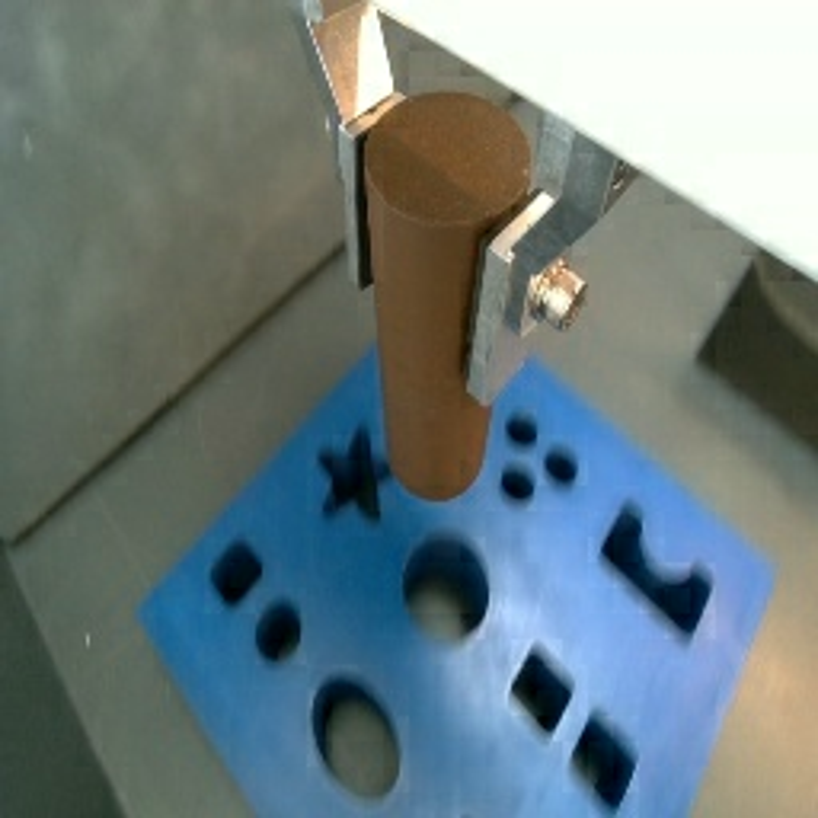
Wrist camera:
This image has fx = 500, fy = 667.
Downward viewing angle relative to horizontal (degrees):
56
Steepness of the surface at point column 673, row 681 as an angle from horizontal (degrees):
0
